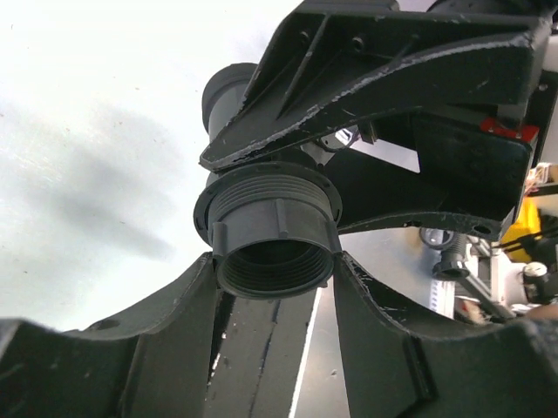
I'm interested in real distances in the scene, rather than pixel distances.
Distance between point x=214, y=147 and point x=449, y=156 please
Around 11.2cm, point to point.
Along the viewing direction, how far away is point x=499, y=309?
Its depth is about 88.0cm.
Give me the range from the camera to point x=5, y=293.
Approximately 23.0cm.
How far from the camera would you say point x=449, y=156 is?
Around 16.3cm.
